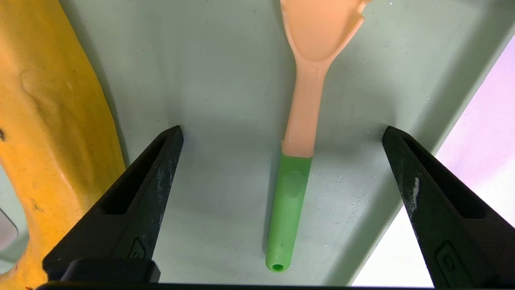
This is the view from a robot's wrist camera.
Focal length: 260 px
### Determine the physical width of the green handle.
Approximately 1.4 centimeters

